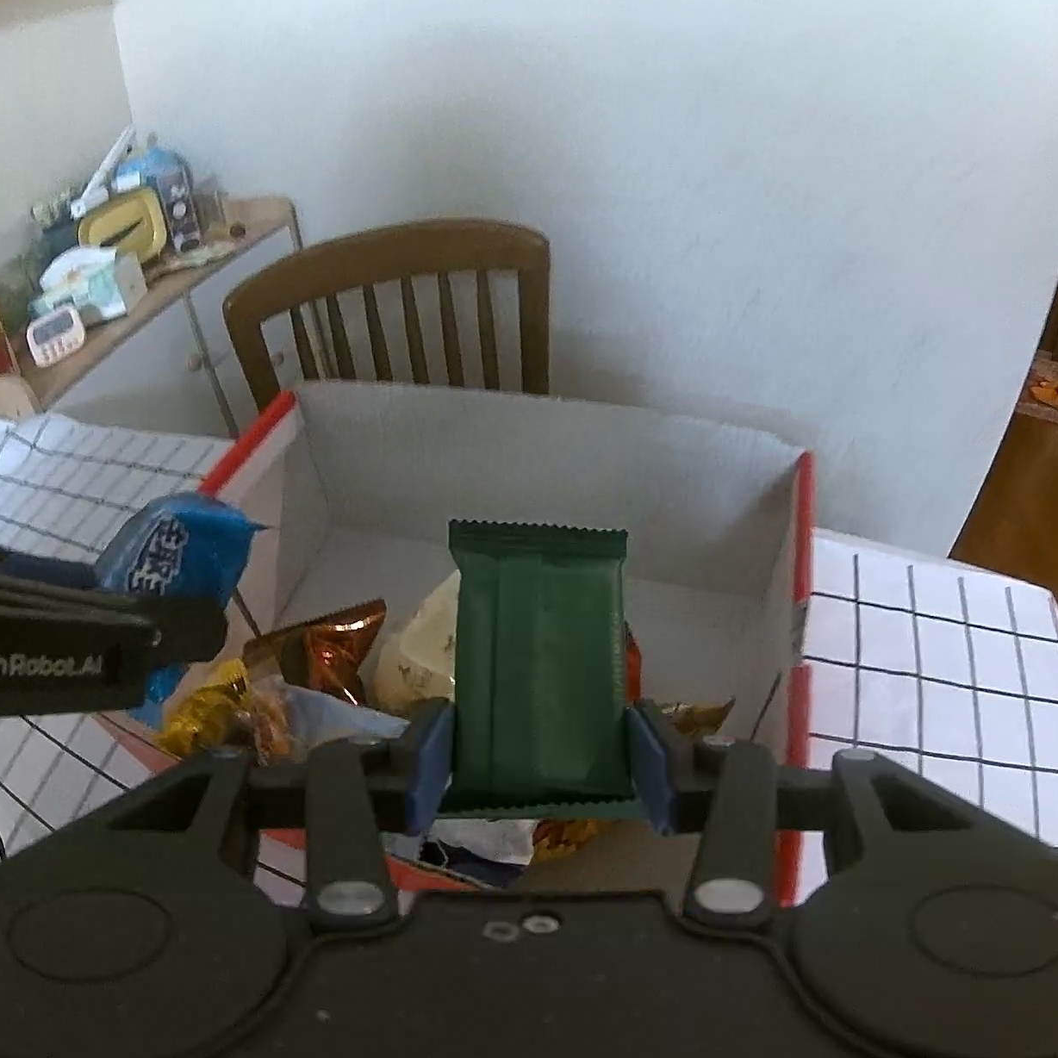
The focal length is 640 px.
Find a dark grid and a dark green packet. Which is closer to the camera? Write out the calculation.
Dark grid: at (994, 651), depth ≈ 31.5 cm
Dark green packet: at (539, 616), depth ≈ 16.0 cm
Comparison: 16.0 < 31.5
Closer to the camera: dark green packet
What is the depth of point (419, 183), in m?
0.886
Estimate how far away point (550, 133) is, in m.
0.790
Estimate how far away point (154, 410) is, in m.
0.749
